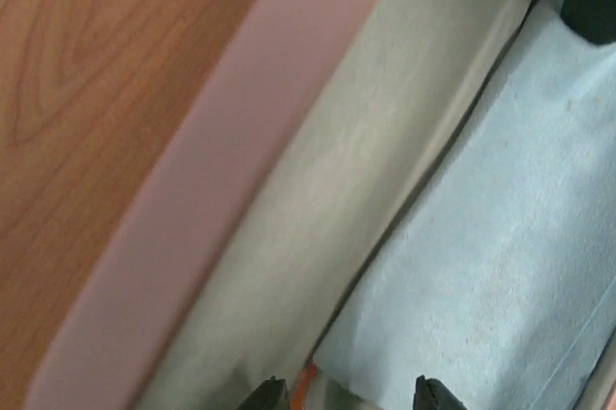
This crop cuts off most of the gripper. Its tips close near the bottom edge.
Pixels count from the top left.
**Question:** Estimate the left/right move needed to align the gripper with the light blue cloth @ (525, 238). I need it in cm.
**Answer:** Around 4.8 cm right.

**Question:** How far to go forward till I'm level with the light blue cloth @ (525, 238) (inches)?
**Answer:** About 1.5 in, forward only.

